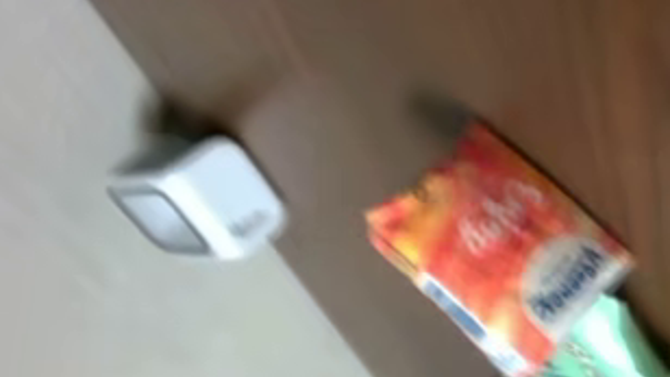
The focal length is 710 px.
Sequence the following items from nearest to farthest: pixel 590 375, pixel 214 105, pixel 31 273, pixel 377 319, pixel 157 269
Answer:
1. pixel 590 375
2. pixel 214 105
3. pixel 377 319
4. pixel 31 273
5. pixel 157 269

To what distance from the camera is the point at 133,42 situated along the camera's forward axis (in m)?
0.561

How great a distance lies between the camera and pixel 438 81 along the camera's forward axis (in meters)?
0.240

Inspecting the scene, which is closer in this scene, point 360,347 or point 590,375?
point 590,375

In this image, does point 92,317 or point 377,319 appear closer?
point 377,319

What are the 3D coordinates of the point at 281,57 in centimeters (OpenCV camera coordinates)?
(-2.3, -5.9, 33.8)

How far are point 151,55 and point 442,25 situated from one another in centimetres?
36.9

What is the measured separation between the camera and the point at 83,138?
25.19 inches

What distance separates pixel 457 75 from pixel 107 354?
0.586 metres

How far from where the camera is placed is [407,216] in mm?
228

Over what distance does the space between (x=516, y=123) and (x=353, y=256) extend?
281mm

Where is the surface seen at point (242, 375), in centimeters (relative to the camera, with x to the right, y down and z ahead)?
(-10.1, 21.0, 80.3)

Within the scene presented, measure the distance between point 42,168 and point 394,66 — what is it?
45.8 centimetres

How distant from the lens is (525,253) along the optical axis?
0.215 meters

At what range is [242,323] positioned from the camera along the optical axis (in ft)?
2.559

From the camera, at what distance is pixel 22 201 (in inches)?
24.91

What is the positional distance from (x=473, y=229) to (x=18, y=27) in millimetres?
483

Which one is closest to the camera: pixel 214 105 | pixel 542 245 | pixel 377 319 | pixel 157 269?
pixel 542 245

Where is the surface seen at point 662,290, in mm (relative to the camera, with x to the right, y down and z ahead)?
(105, 33, 213)

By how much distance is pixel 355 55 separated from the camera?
27.4cm

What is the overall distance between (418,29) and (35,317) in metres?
0.554

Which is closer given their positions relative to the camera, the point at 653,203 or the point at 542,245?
the point at 653,203

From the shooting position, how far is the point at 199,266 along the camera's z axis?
28.88 inches
